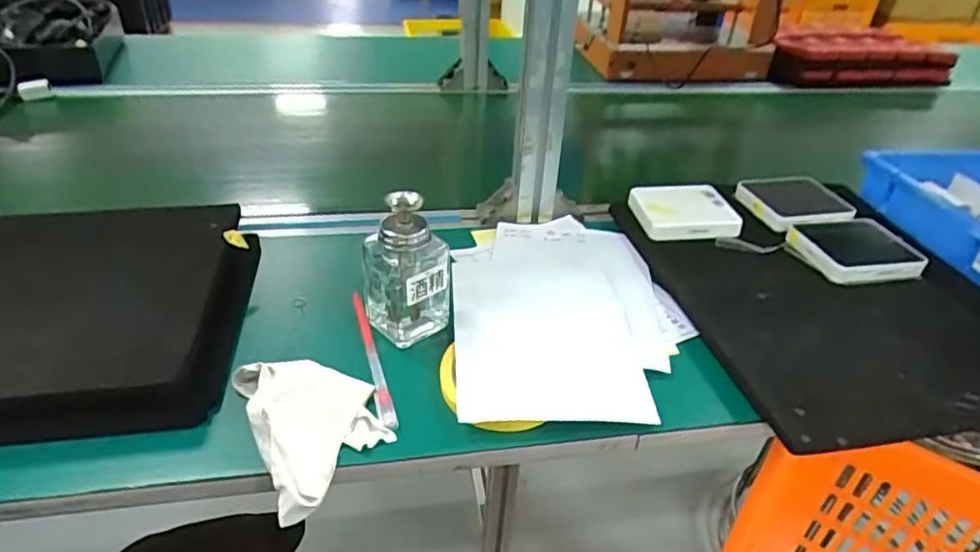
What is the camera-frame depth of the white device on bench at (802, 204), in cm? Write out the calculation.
Opposite edges: (734, 192), (856, 212)
Real size across the view ≈ 13.4 cm
Size in the image = √((856 - 734)² + (212 - 192)²) = 124 px
Focal length ≈ 600 px
Distance from the camera = focal length · real size / size in the image = 600 · 13.4 / 124 = 64.8 cm
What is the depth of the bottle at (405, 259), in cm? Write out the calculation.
Opposite edges: (406, 190), (405, 348)
Real size across the view ≈ 12.4 cm
Size in the image = √((406 - 405)² + (348 - 190)²) = 158 px
Distance from the camera = focal length · real size / size in the image = 600 · 12.4 / 158 = 47.1 cm
